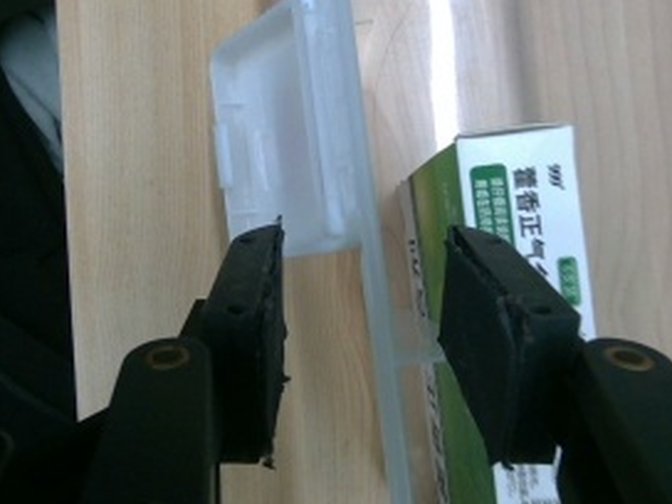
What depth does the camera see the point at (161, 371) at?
That's 6.6 cm.
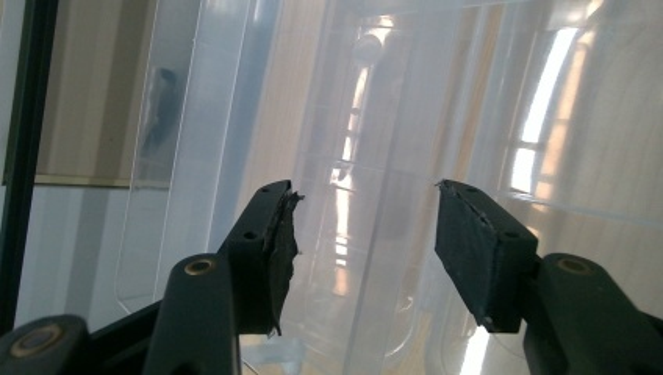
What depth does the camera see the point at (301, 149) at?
That's 37.8 cm.
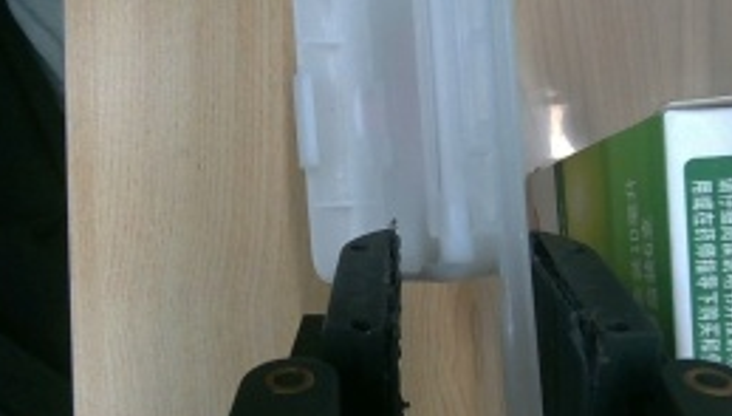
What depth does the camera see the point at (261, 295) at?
That's 18.4 cm.
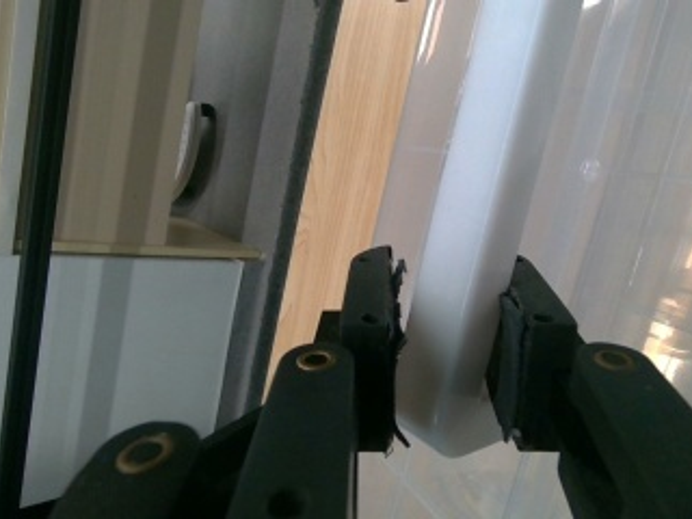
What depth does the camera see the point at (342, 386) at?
That's 6.9 cm.
